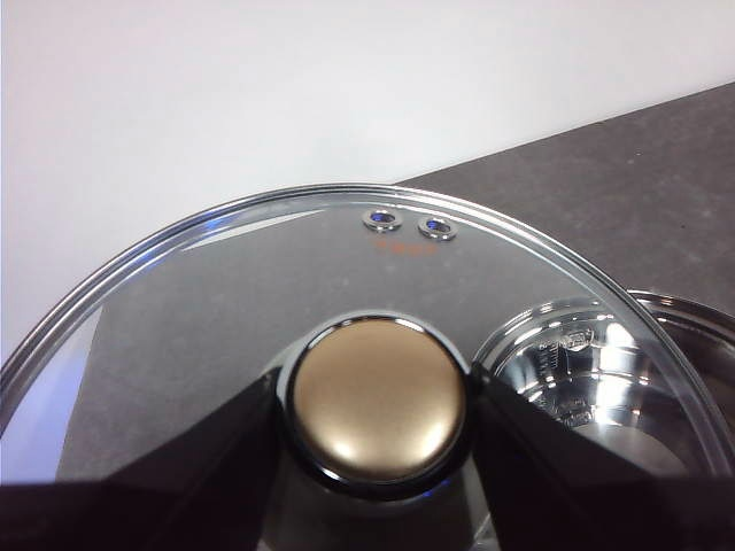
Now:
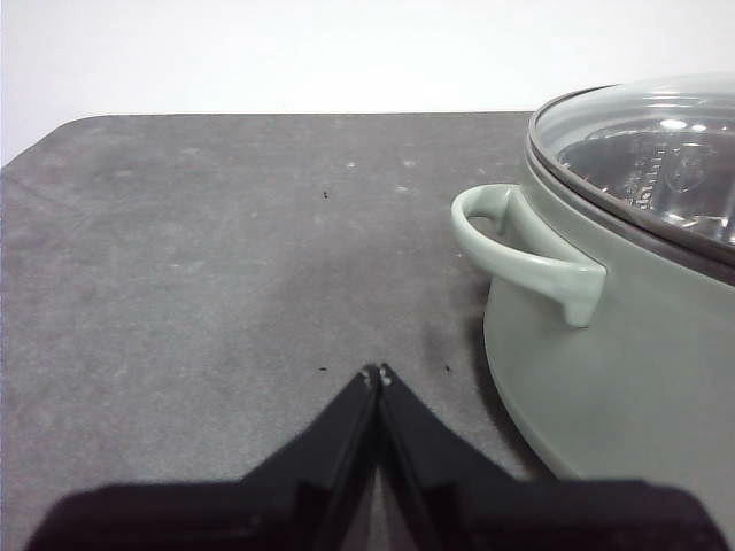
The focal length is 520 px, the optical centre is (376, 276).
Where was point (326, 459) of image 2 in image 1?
on the gripper
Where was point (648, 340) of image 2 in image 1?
out of view
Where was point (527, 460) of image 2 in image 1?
out of view
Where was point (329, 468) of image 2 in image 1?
on the gripper
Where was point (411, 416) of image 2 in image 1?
on the gripper
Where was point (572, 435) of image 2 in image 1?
out of view
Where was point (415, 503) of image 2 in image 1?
on the gripper
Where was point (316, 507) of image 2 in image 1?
on the gripper
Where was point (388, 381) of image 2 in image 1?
on the gripper
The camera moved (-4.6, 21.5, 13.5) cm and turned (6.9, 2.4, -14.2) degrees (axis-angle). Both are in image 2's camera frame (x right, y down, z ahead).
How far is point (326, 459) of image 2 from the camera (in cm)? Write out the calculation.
In image 1: it moves with the camera, so can't triangulate
Depth ~ 8.5 cm
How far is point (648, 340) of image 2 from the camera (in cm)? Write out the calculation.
In image 1: out of view, so can't triangulate
Depth ~ 17.2 cm
